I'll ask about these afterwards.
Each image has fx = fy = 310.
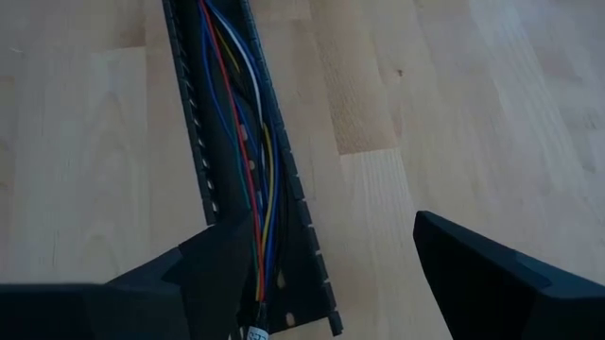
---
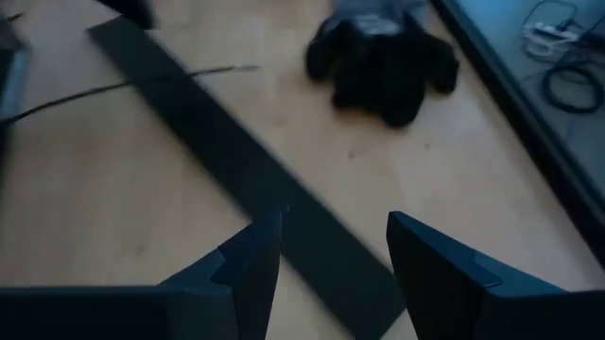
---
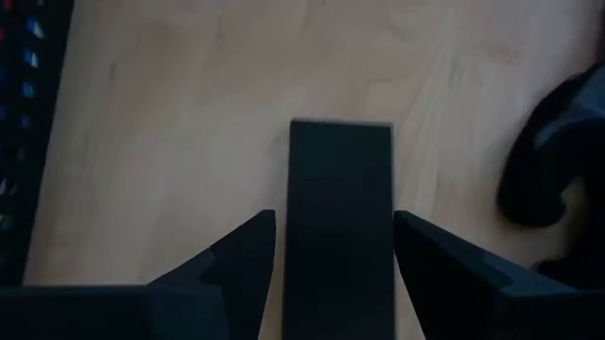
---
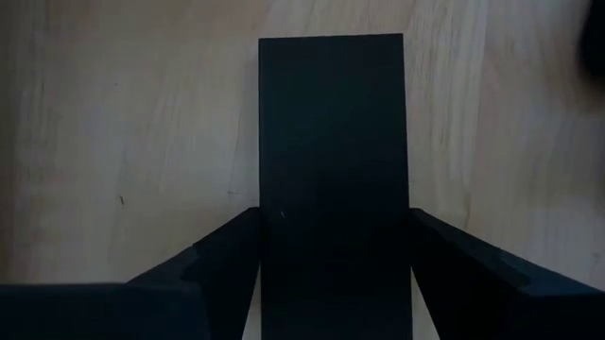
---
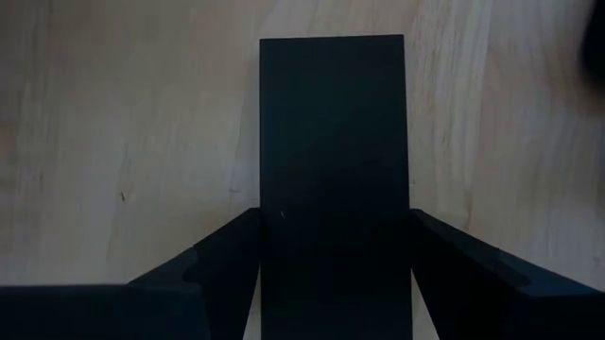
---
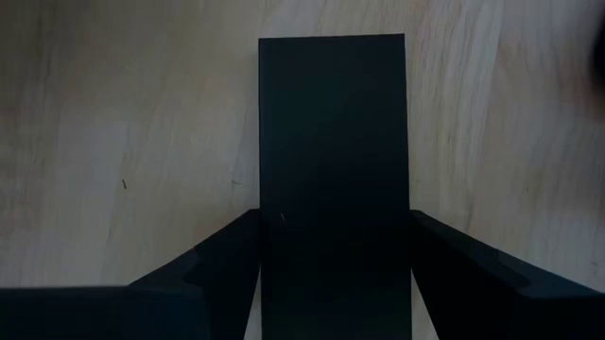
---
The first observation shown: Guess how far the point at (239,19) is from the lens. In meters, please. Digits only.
0.23
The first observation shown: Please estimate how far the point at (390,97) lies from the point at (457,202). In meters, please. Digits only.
0.09
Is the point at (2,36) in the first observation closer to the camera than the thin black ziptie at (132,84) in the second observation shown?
Yes.
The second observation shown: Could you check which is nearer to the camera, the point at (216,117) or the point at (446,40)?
point at (216,117)
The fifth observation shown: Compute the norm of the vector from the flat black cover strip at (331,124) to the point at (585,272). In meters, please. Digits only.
0.09
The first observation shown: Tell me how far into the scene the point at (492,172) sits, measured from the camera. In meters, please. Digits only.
0.22
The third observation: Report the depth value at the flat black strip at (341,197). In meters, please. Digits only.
0.15
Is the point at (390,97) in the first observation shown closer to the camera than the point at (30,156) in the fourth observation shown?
No.
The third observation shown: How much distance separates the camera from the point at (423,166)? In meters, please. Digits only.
0.16
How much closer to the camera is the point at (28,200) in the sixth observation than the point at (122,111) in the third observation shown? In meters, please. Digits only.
0.04
